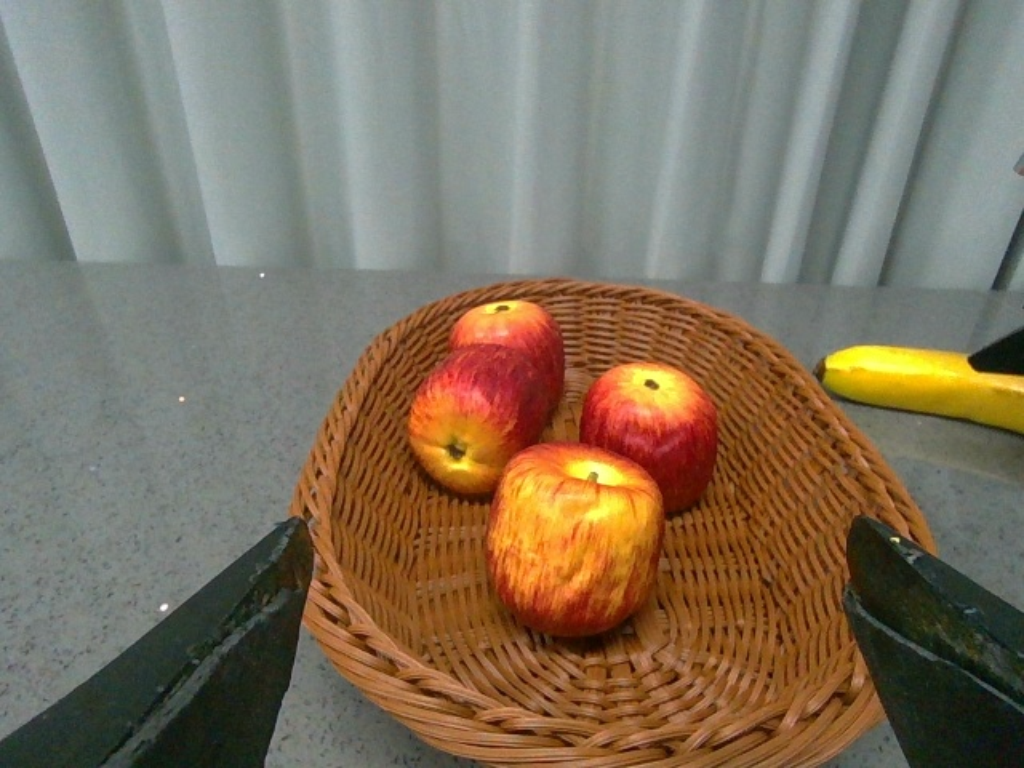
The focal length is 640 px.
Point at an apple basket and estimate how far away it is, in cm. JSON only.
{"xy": [738, 671], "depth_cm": 23.8}
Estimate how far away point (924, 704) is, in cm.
8.2
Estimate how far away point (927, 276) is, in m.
0.659
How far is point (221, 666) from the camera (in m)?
0.073
